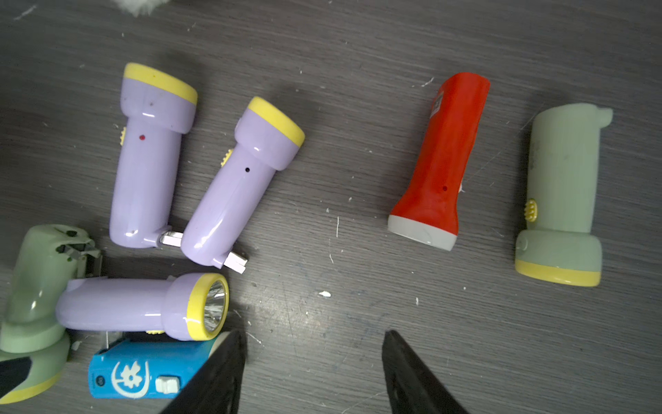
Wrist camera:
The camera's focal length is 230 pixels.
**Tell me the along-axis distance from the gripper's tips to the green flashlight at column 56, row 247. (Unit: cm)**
7.7

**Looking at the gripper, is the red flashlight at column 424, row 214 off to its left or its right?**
right

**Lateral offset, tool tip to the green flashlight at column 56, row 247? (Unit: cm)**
left 19.5

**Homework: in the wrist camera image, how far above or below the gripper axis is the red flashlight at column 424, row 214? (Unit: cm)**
up 1.3

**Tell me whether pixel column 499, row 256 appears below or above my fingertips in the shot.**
above

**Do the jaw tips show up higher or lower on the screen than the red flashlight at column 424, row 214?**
lower

